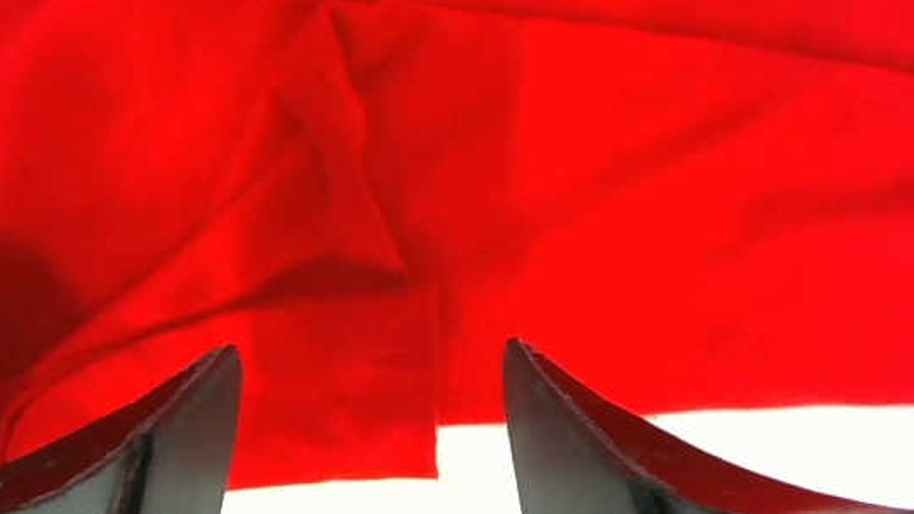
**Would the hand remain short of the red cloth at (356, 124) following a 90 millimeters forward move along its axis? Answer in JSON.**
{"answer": false}

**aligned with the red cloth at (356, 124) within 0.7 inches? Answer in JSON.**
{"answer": false}

